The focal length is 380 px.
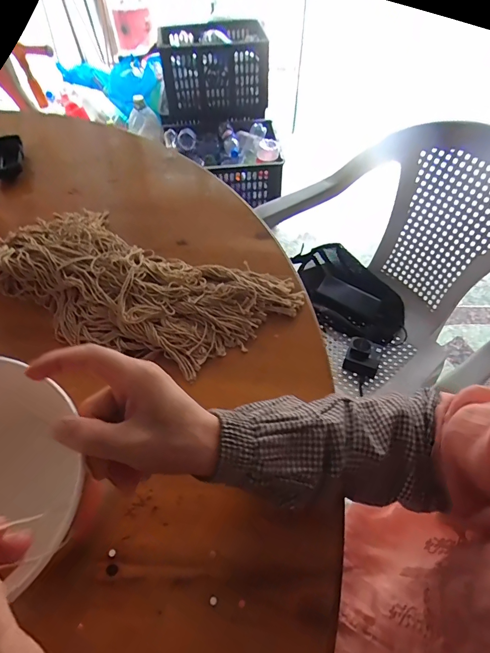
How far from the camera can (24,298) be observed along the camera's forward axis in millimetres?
492

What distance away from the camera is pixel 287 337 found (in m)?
0.46

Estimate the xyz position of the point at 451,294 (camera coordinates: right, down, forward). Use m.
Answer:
(0.469, -0.072, 0.867)

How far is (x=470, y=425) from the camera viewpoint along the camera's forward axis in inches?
11.78

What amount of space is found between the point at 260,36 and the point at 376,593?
1731 mm

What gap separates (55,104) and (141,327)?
1.79 m

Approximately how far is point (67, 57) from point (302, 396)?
2.65m

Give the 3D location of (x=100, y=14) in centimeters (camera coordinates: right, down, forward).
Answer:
(-81.9, -177.2, 216.4)

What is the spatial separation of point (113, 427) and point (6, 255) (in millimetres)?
346

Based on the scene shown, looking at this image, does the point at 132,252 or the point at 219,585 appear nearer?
the point at 219,585

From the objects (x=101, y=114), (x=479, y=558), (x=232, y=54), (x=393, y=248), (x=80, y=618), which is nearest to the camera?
(x=479, y=558)

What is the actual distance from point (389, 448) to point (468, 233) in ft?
2.20

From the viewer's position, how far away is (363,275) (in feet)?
3.22

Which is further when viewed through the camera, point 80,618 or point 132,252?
point 132,252

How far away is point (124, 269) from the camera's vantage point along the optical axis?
47.1 cm

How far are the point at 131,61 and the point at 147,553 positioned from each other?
6.993ft

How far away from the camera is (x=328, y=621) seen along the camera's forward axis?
0.30 metres

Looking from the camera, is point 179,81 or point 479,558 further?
point 179,81

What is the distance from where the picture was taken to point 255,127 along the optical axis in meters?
1.49

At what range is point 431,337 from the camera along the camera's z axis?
0.88 metres

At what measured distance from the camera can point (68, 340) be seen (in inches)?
17.75

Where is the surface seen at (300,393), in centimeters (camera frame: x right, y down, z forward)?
(6.1, 7.5, 42.3)

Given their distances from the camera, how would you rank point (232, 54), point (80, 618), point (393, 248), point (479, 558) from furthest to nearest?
1. point (232, 54)
2. point (393, 248)
3. point (80, 618)
4. point (479, 558)
